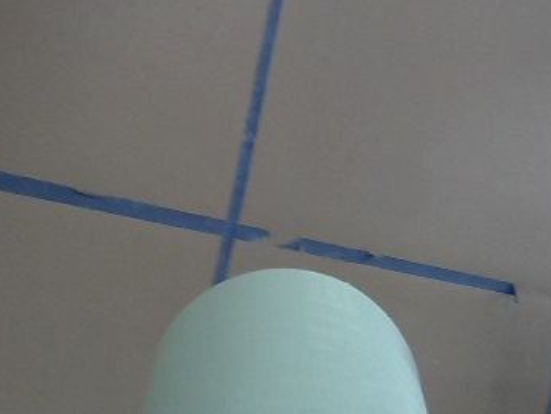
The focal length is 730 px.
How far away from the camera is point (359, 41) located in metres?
0.528

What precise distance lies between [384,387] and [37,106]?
30.3 centimetres

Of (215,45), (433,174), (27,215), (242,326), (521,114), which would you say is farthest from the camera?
(521,114)

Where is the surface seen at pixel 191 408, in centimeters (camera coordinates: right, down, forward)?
(-1.6, 3.7, 13.7)

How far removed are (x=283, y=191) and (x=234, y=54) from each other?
97 millimetres

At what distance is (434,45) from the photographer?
57.4 centimetres

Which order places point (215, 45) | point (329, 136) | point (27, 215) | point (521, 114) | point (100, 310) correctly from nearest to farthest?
point (27, 215) < point (100, 310) < point (215, 45) < point (329, 136) < point (521, 114)

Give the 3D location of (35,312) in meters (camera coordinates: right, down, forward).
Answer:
(-0.132, 0.058, 0.399)

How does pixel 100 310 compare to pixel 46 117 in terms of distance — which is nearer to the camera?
pixel 46 117

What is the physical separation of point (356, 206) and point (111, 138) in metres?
0.197

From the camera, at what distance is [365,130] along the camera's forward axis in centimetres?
53.8

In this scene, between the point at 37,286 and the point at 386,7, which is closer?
the point at 37,286

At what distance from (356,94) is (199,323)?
1.298 ft

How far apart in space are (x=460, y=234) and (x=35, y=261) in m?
0.351

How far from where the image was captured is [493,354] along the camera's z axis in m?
0.642

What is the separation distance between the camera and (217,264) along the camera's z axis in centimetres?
46.9

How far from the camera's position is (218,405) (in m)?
0.134

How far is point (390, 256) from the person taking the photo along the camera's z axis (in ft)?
1.844

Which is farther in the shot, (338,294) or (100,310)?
(100,310)

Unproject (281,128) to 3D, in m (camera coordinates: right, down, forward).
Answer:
(0.004, -0.052, 0.492)

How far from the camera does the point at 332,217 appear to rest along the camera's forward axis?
0.524 meters

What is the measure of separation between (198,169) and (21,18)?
5.39 inches

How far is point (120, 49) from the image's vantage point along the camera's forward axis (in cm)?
41.9
